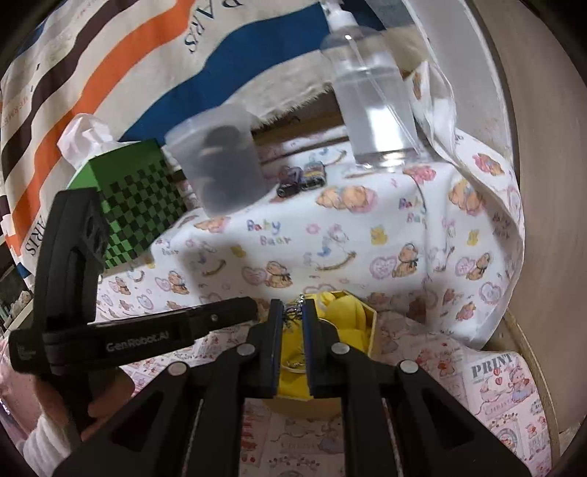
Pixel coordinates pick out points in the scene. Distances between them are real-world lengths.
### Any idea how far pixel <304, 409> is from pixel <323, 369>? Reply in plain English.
Pixel <304, 409> and pixel <323, 369> are 9.9 centimeters apart.

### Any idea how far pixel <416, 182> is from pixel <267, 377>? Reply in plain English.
Pixel <416, 182> and pixel <267, 377> are 16.5 centimeters apart.

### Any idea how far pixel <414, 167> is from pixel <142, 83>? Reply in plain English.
Pixel <414, 167> and pixel <142, 83> are 35.3 centimeters apart.

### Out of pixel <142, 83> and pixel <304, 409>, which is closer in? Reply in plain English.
Between pixel <142, 83> and pixel <304, 409>, the lens is nearest to pixel <304, 409>.

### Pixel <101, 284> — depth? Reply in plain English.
In this image, the depth of pixel <101, 284> is roughly 29.4 centimeters.

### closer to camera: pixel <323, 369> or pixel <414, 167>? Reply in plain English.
In the comparison between pixel <323, 369> and pixel <414, 167>, the closer to the camera is pixel <323, 369>.

